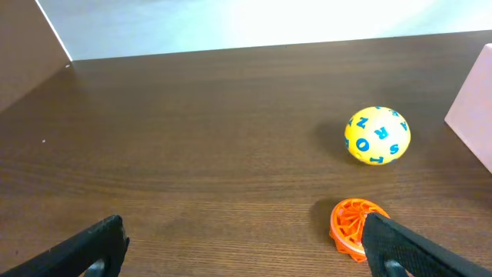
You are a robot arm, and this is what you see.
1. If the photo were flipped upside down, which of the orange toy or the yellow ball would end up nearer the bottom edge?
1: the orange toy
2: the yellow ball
2: the yellow ball
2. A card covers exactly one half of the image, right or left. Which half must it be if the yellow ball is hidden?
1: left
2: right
2: right
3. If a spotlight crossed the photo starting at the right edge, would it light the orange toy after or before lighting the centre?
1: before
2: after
1: before
